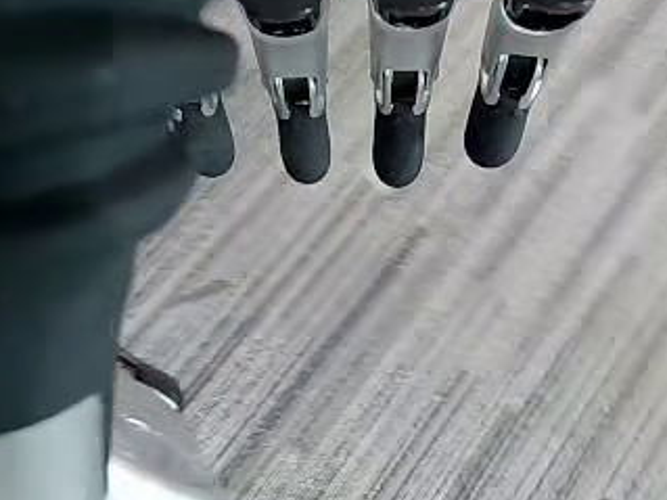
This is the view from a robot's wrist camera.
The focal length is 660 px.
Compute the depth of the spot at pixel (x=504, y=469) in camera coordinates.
63.4 centimetres
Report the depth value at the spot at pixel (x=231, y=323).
62.0 centimetres
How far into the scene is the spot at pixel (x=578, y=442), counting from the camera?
65.5 centimetres
